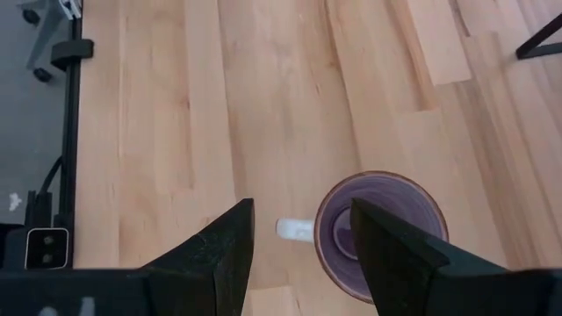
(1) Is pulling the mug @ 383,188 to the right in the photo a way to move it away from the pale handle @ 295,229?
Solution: yes
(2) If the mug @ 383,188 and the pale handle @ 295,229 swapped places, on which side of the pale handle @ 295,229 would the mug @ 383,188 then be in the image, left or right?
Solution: left
